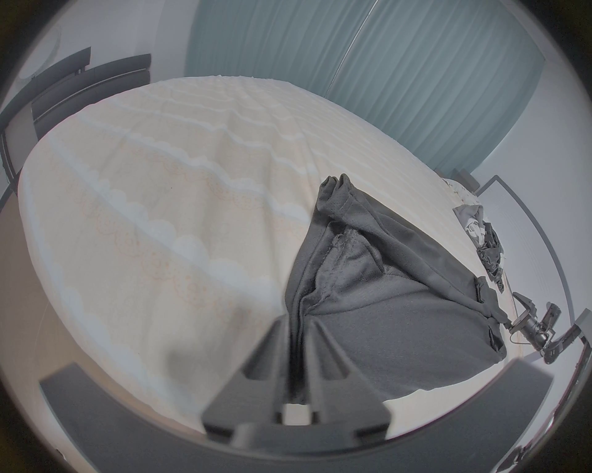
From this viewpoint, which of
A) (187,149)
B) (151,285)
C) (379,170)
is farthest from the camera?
(379,170)

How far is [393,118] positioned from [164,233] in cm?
179.2

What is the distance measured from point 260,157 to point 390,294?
0.645ft

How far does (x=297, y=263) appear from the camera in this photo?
4.46 inches

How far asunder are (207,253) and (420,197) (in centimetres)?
47.1

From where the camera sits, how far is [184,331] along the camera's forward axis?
6.4cm

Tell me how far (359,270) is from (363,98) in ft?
5.48

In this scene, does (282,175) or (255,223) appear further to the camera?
(282,175)

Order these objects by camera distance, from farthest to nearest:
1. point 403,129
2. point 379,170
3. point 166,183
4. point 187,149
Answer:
1. point 403,129
2. point 379,170
3. point 187,149
4. point 166,183

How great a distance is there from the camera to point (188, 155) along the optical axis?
0.443 feet

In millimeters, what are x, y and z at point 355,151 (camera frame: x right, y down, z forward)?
(139, -196, 323)

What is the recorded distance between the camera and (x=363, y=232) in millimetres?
137

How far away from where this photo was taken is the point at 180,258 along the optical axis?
8.3 cm

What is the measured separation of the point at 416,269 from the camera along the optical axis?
14.6cm

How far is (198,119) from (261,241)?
0.737 feet

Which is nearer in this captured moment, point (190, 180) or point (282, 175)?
point (190, 180)

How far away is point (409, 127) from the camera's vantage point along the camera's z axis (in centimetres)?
110.9

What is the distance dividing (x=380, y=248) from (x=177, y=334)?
167 millimetres

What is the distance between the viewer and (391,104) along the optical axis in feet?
3.36

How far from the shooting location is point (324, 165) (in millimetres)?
218

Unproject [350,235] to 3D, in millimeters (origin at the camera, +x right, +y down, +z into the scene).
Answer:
(49, -2, 132)

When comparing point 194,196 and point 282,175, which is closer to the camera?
point 194,196

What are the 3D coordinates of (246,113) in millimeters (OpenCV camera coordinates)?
(-86, -225, 241)
